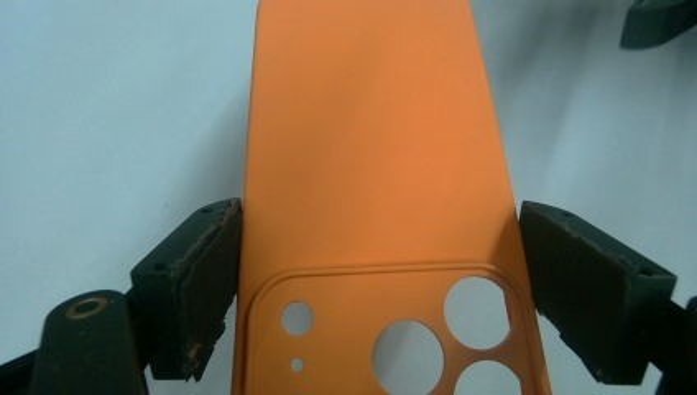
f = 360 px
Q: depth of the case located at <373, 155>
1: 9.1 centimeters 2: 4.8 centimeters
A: 1
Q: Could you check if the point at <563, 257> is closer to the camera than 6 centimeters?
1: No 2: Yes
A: 1
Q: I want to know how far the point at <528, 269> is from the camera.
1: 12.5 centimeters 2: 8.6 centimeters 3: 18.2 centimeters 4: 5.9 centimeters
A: 2
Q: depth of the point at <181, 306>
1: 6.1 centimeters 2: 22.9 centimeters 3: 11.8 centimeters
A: 1
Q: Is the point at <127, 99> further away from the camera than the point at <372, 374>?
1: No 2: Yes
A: 2
